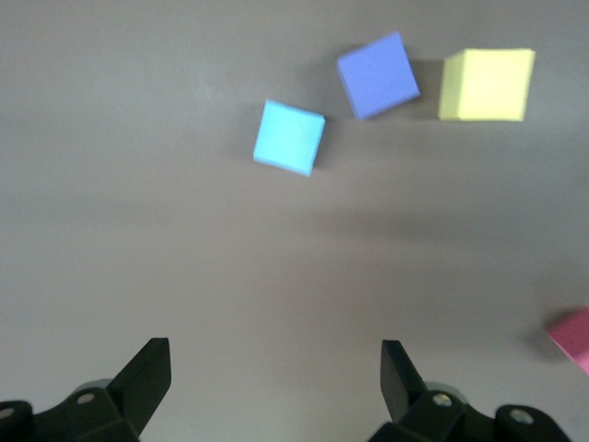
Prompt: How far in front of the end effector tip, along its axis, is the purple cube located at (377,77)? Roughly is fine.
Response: 20 cm

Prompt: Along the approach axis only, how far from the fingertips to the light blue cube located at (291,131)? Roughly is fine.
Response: 21 cm

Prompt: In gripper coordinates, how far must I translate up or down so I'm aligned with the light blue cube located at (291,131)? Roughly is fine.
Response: up 14 cm

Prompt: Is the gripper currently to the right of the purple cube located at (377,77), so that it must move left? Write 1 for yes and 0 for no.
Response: 0

